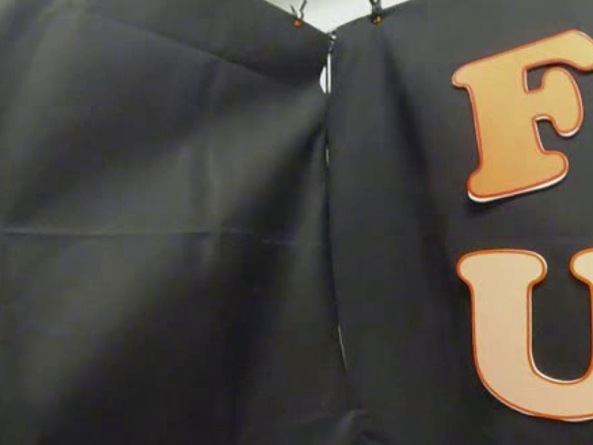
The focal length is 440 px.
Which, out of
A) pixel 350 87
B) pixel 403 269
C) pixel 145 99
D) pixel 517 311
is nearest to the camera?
pixel 517 311

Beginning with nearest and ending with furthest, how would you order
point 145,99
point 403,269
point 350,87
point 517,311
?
point 517,311
point 145,99
point 403,269
point 350,87

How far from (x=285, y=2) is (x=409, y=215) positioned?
104.3 cm

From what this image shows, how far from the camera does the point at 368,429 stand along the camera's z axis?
2.832 feet

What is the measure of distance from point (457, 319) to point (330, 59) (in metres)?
0.85

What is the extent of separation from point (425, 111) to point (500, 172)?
259mm

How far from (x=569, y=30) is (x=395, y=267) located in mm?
643

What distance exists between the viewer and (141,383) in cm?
59.4

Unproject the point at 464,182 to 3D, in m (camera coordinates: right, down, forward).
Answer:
(0.305, -0.088, 0.753)

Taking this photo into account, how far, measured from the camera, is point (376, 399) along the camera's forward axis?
85.3cm

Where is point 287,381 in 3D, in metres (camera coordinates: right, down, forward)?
(-0.035, 0.340, 0.791)

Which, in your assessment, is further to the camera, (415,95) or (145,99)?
(415,95)

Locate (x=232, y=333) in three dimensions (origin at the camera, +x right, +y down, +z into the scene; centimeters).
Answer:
(-12.1, 21.0, 73.8)

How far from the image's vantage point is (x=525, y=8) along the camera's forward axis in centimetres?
71.8

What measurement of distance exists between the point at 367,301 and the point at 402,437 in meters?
0.35

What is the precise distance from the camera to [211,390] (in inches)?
26.76

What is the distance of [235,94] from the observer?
2.936 ft

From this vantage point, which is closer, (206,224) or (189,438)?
(189,438)

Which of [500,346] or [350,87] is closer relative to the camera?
[500,346]

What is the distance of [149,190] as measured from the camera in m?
0.70

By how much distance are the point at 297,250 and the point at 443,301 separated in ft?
1.04

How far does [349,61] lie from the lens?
108.4 centimetres

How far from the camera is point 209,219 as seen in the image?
75.9 centimetres
